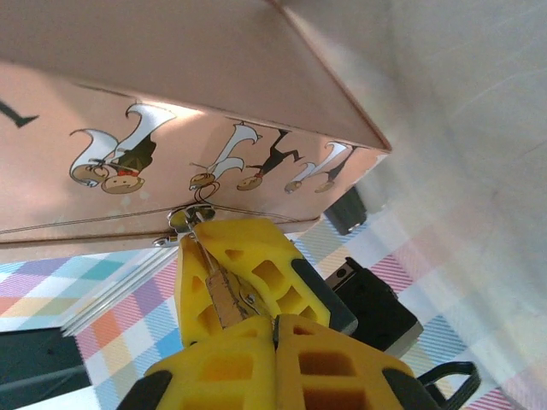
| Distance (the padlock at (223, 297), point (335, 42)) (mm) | 196 |
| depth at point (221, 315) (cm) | 10.3 |
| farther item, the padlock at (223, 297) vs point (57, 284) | point (57, 284) |
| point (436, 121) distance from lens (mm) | 179 |
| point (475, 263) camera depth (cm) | 27.9 |
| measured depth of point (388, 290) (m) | 0.156 |
